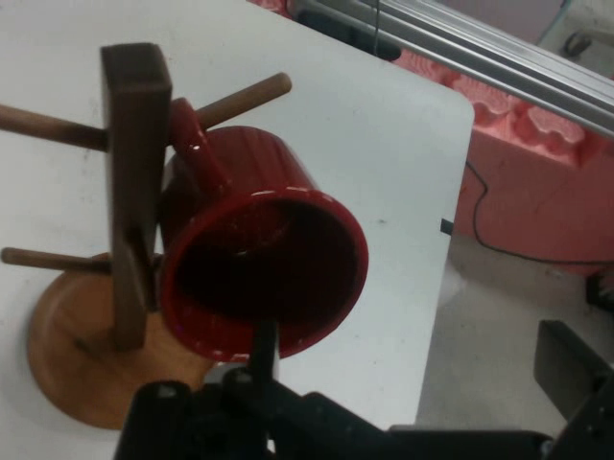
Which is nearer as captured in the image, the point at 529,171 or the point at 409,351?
the point at 409,351

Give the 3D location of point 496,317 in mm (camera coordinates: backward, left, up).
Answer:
(-1301, -421, -197)

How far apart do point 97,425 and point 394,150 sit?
1.365ft

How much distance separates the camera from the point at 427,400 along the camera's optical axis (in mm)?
1174

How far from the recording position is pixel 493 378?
1.231 meters

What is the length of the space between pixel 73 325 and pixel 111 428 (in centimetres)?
8.7

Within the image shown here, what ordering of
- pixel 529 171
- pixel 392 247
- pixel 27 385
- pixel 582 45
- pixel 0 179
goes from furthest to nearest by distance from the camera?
pixel 582 45 > pixel 529 171 > pixel 392 247 > pixel 0 179 > pixel 27 385

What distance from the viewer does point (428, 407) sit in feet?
3.829

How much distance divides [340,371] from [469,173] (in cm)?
76.2

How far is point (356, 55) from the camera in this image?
0.721m

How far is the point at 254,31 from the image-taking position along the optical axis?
696 mm

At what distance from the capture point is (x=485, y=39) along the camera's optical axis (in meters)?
0.916

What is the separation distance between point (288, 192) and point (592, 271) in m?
1.360

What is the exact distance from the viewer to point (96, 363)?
0.455 metres

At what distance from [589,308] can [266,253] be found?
4.127ft

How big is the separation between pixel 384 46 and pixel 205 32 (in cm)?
42.0

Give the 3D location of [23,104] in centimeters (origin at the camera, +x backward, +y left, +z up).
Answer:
(-56.6, 27.4, 12.0)

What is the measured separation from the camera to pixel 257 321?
314 millimetres

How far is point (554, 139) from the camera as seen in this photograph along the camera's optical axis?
1103mm

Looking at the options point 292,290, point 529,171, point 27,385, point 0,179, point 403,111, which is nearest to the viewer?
point 292,290

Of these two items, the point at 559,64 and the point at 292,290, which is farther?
the point at 559,64

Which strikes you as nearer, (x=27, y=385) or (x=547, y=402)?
(x=27, y=385)

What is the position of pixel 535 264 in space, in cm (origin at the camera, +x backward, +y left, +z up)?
(-140.7, -54.9, -8.6)
